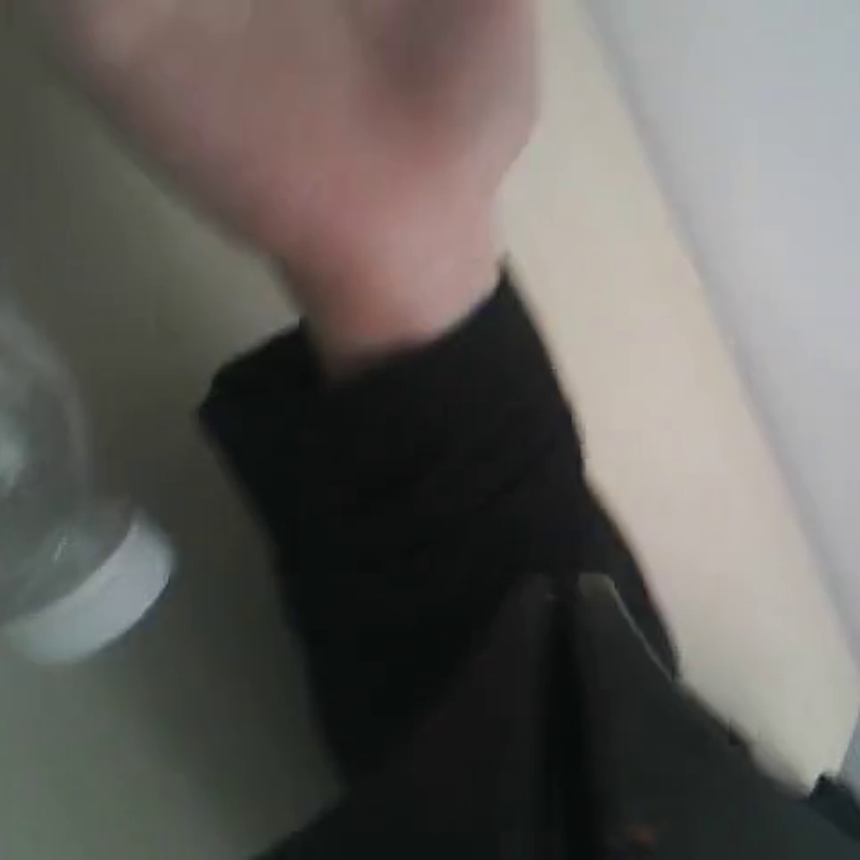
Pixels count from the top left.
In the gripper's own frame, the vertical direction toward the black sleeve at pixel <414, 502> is down.
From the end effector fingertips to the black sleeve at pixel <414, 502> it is 9.9 cm.
